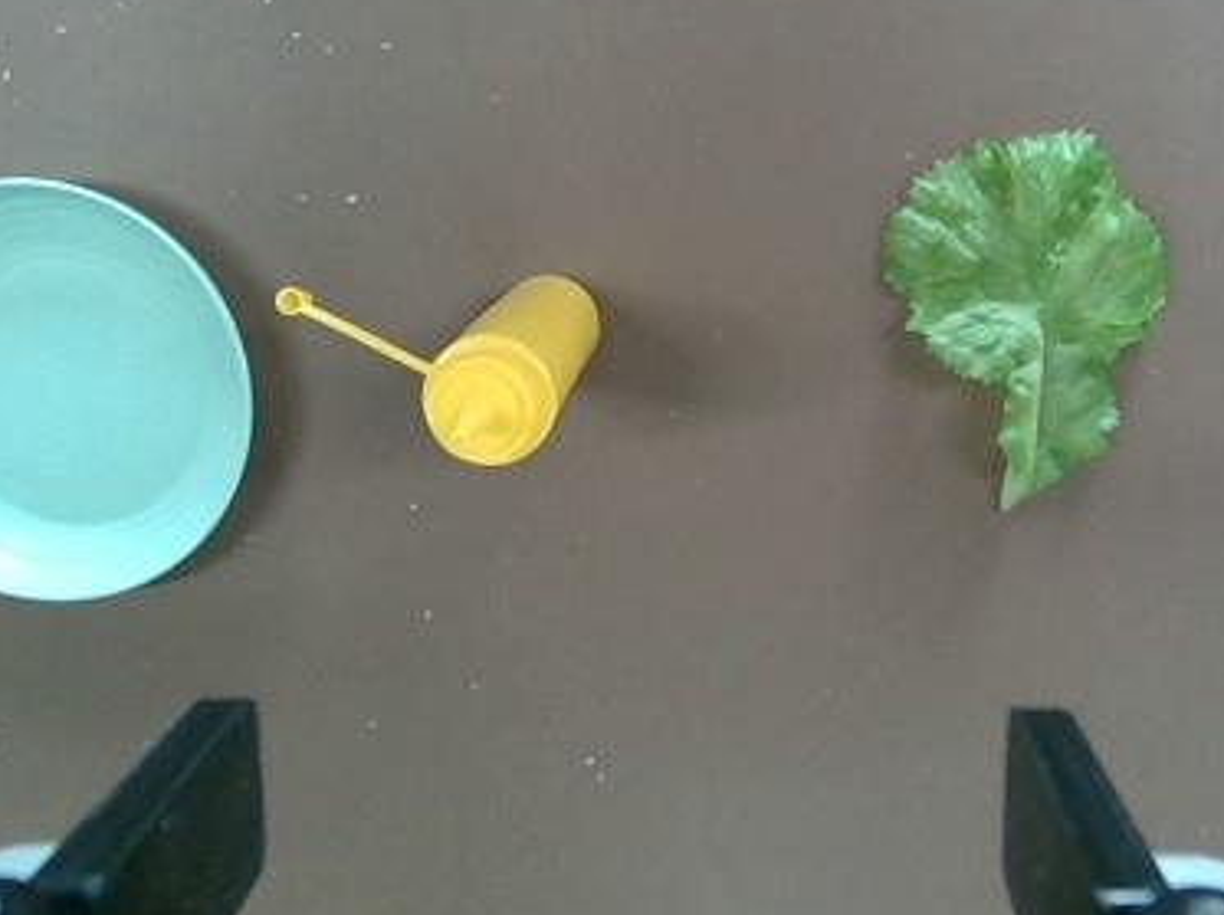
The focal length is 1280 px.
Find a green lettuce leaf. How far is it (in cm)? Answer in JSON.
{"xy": [1025, 290], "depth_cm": 56.7}
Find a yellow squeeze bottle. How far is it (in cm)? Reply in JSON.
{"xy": [510, 368], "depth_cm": 44.0}
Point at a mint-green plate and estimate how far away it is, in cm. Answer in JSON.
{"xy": [34, 388], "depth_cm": 59.4}
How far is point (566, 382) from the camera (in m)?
0.483
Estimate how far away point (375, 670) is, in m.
0.616
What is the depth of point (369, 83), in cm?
57.2
